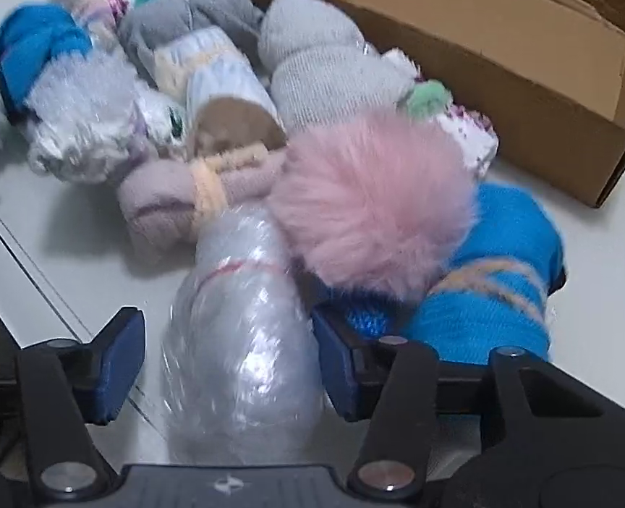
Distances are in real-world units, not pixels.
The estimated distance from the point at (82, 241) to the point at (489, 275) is 6in.
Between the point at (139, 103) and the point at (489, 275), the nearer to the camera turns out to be the point at (489, 275).
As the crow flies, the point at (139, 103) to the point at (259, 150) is 2in.
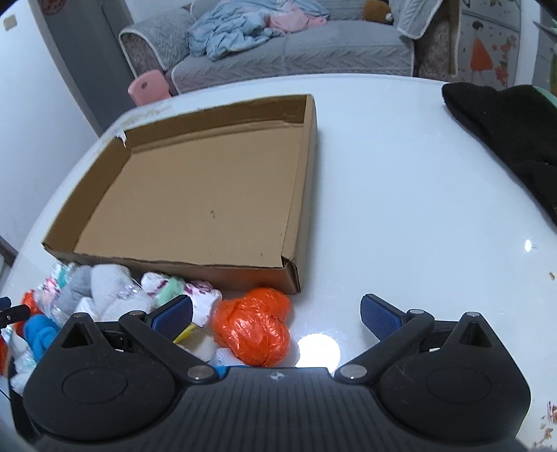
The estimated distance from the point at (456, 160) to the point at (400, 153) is 3in.
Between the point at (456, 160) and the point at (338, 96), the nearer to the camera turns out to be the point at (456, 160).
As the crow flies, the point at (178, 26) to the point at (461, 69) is 64in.
